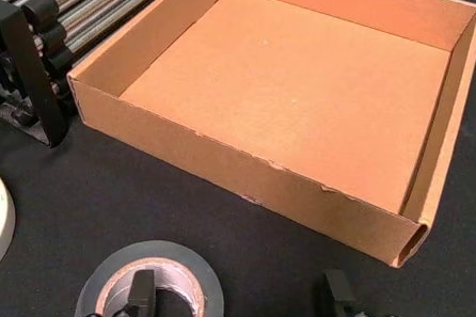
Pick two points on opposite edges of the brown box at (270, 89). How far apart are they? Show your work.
Physical span ≈ 20.1 cm
Endpoints: (102, 44), (454, 140)
Span in pixels = √((454 − 102)² + (140 − 44)²) = 365 px
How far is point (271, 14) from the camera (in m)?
0.34
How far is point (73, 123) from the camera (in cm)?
26.5
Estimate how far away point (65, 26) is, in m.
0.23
